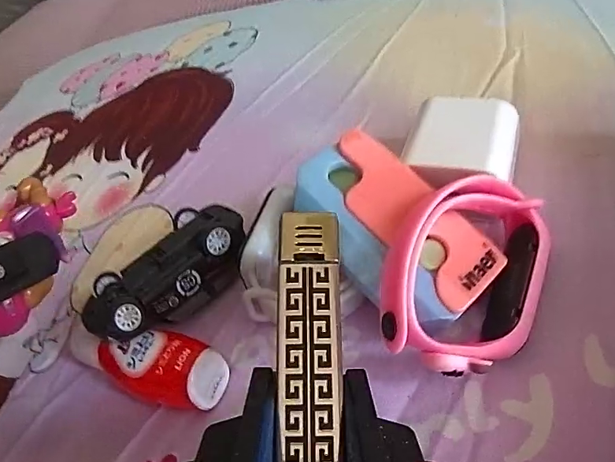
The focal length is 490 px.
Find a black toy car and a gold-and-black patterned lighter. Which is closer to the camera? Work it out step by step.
Black toy car: at (168, 270), depth ~ 17.7 cm
Gold-and-black patterned lighter: at (308, 370), depth ~ 11.0 cm
Comparison: 11.0 < 17.7
Answer: gold-and-black patterned lighter
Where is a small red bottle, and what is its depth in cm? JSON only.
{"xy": [168, 366], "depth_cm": 16.0}
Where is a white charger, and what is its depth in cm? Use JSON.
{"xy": [466, 133], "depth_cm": 16.7}
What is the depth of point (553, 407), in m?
0.124
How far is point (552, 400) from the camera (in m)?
0.125
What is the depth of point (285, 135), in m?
0.238
